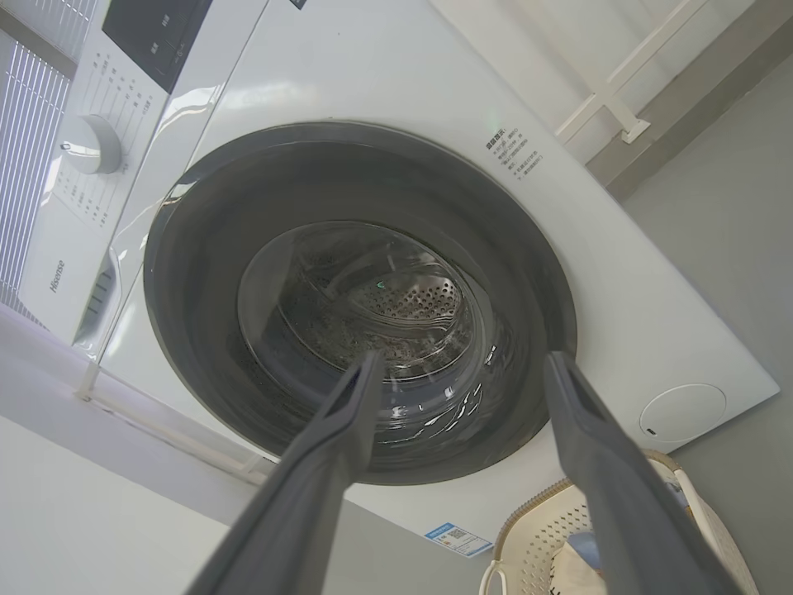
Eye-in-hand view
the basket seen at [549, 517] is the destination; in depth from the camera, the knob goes farther
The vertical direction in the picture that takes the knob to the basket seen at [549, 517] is down.
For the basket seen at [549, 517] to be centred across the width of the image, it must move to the left.
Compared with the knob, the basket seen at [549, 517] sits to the right in the photo.
